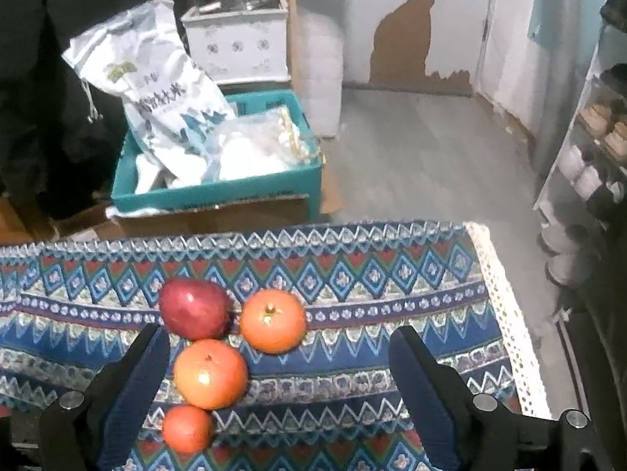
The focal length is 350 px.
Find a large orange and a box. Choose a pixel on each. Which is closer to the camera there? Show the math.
Large orange: pixel (272, 320), depth ≈ 31.2 cm
Box: pixel (301, 181), depth ≈ 55.7 cm
Compare the depths: 31.2 < 55.7
Closer to the camera: large orange
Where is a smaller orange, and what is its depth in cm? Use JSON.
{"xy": [187, 428], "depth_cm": 25.5}
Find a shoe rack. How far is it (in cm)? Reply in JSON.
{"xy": [560, 205], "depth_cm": 86.8}
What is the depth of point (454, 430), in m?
0.063
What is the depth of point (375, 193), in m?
1.038
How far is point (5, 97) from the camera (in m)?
0.446
